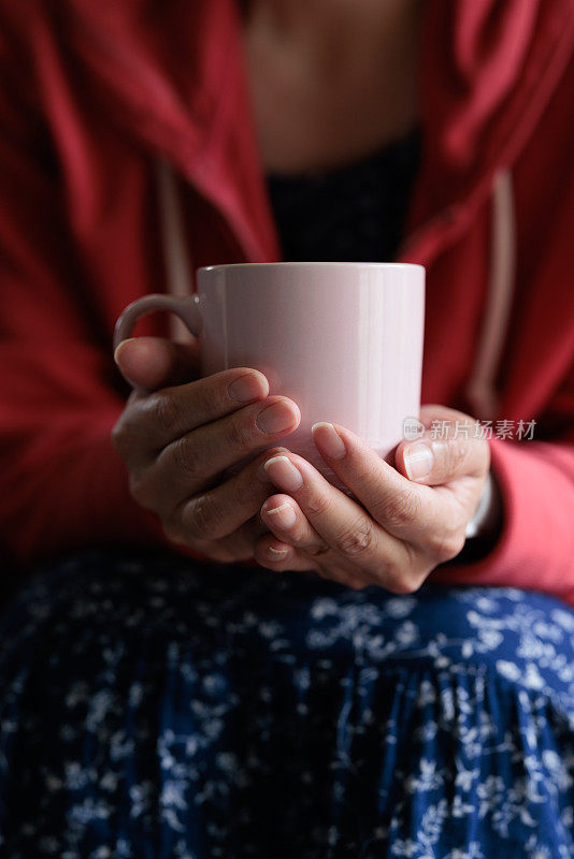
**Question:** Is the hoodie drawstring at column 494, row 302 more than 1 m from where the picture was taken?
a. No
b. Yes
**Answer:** a

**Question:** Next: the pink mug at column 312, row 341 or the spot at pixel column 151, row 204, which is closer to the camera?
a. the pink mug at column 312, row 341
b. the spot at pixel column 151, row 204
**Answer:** a

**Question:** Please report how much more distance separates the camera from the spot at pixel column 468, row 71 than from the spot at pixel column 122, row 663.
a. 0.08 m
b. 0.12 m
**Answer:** a

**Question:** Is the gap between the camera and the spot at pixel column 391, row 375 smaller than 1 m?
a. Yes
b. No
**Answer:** a

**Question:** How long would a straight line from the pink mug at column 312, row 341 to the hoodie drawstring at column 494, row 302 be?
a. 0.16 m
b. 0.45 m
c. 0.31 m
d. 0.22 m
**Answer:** d

